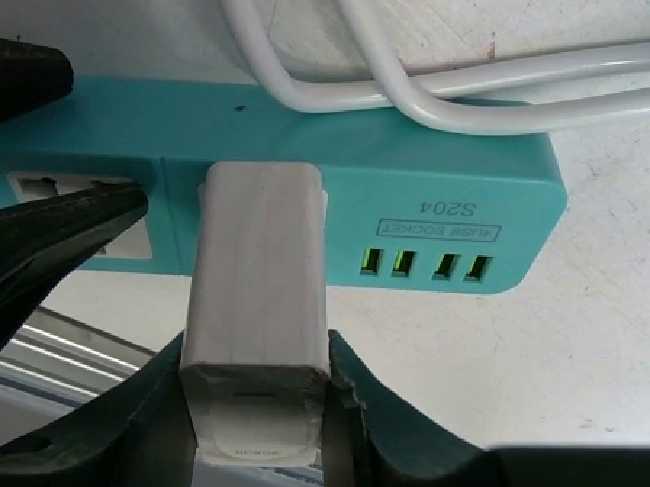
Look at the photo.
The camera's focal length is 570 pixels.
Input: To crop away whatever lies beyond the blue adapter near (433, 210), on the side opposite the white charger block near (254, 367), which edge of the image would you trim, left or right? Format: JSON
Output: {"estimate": "right"}
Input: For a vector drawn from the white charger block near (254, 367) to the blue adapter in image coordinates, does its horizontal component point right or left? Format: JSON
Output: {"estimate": "right"}
